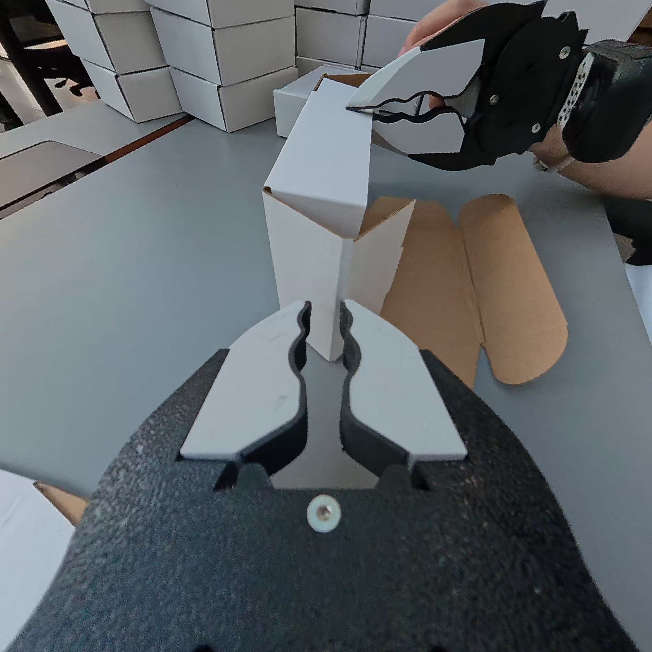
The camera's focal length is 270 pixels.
Q1. How far away does the spot at [648, 536] sit from the point where this was shot?
A1. 14.6 cm.

Q2. Need to know if the spot at [302, 476] is further from the camera than the spot at [495, 369].
A2. No.

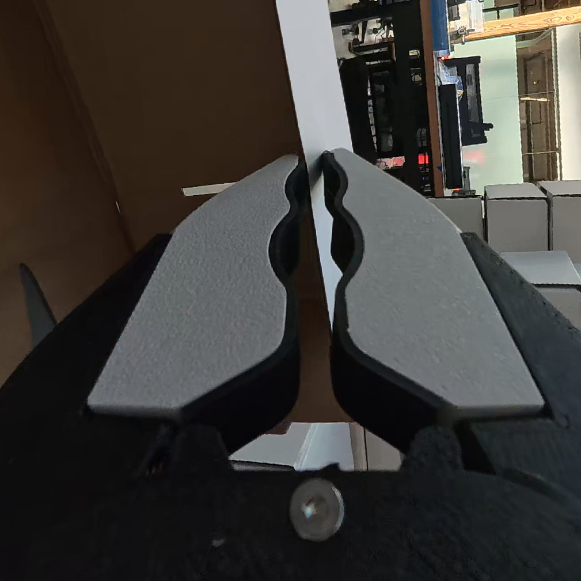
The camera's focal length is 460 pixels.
Q3. How far away does the spot at [412, 132] sit from the point where this was shot?
A3. 164.8 cm.

Q4. Need to know if the spot at [102, 247] is further from the camera than the spot at [188, 281].
A4. Yes.

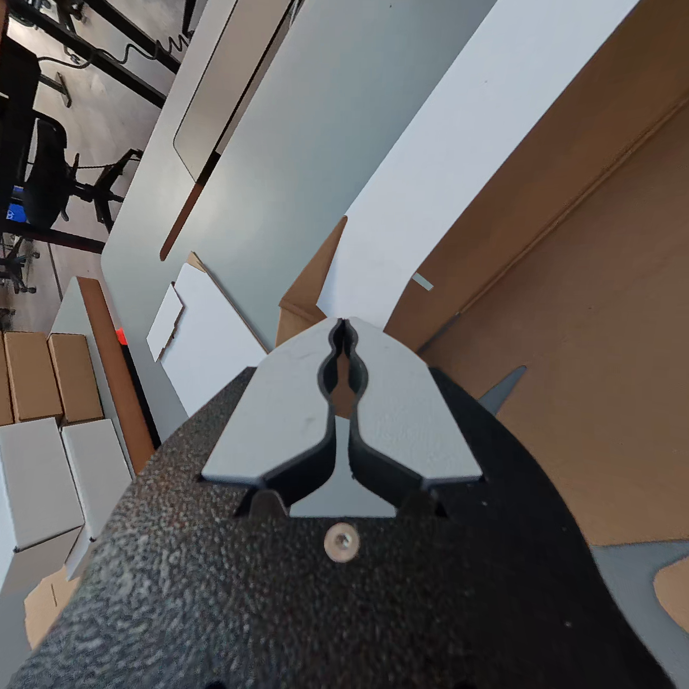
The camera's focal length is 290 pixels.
Q5. How far away does the spot at [645, 540] sit from the point where this was shot?
A5. 14.3 cm.

Q6. Need to know if the spot at [60, 483] is further from the camera than the spot at [478, 91].
A6. Yes.

